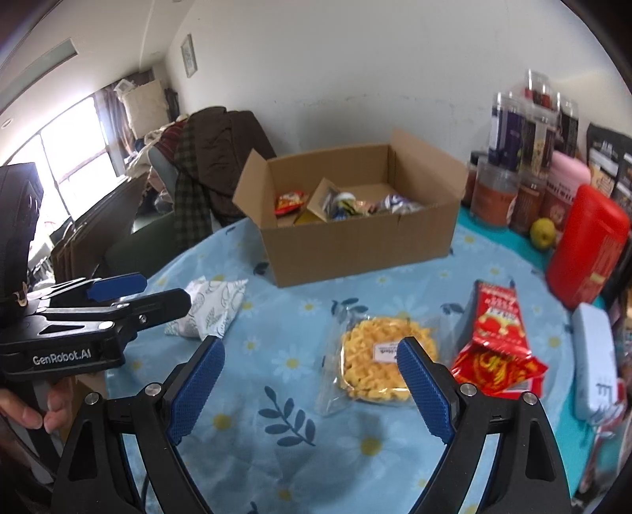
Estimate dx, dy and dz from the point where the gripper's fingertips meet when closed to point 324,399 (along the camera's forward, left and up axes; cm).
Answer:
(5.6, -1.0, -7.2)

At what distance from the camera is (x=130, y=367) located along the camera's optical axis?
208 millimetres

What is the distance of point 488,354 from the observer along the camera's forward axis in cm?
15.0

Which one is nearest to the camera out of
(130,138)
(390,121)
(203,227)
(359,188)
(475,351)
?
(475,351)

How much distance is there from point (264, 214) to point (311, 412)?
0.22 meters

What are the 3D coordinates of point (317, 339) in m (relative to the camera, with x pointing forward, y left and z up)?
(0.232, -0.006, -0.068)

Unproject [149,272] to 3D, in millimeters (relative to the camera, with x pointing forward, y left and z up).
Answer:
(894, 707, -10)

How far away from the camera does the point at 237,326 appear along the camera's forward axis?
0.834ft

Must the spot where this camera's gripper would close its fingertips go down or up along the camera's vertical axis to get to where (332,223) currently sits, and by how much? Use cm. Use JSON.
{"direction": "up", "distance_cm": 8.2}

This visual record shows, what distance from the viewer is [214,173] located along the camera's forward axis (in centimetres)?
74.4

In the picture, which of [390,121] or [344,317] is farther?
[390,121]

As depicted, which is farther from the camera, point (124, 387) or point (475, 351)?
point (124, 387)

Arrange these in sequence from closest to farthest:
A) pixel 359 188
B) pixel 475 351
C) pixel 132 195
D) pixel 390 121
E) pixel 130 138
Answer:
pixel 475 351
pixel 359 188
pixel 390 121
pixel 132 195
pixel 130 138

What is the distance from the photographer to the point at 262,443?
6.25 inches

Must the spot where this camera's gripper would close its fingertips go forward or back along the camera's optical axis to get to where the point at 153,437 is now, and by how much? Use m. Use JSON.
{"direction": "back", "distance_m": 0.083}

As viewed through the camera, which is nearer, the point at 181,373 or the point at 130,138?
the point at 181,373

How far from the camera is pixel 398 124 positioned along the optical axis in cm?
55.7

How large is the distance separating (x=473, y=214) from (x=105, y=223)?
1.12 meters

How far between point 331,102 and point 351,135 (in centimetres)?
13.9

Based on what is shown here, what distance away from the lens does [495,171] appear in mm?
269

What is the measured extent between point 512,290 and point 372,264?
18.1cm

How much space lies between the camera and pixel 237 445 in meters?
0.16

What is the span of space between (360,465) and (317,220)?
284 millimetres

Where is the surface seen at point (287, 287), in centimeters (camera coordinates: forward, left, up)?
(29.3, 2.9, -2.1)

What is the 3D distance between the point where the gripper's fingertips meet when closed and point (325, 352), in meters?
0.10

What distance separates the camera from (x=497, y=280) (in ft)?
0.81

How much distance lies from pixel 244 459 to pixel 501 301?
0.28m
